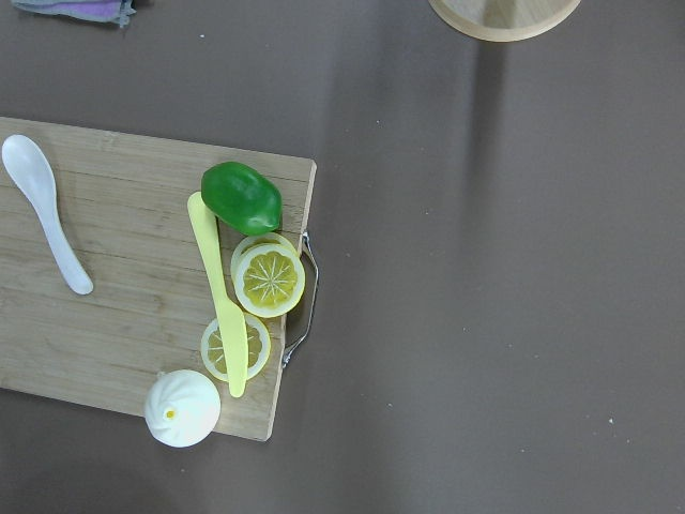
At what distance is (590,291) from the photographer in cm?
40.5

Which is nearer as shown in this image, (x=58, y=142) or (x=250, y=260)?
(x=250, y=260)

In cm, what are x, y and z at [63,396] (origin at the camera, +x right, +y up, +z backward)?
(-24.1, -12.1, -42.5)

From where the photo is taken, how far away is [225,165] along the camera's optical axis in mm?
387

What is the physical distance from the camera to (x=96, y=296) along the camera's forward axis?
0.428 m

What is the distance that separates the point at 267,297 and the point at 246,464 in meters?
0.146

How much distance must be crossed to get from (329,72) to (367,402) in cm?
28.8

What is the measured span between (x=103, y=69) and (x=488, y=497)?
50.6 cm

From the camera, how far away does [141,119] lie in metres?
0.452

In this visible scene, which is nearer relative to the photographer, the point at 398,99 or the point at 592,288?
the point at 592,288

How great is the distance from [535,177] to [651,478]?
25.7 cm

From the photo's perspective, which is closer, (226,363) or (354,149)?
(226,363)

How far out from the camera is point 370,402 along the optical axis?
41.4 centimetres

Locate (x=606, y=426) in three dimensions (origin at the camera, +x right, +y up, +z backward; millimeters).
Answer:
(210, -137, -395)

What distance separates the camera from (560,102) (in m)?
0.419

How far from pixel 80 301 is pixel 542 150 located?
0.416 m

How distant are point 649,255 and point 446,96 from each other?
0.212 meters

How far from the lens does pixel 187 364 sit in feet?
1.363

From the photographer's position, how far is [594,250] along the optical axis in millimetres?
407

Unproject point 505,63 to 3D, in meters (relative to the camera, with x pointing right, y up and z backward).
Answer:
(0.139, 0.165, -0.426)

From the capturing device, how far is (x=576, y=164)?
0.414 meters
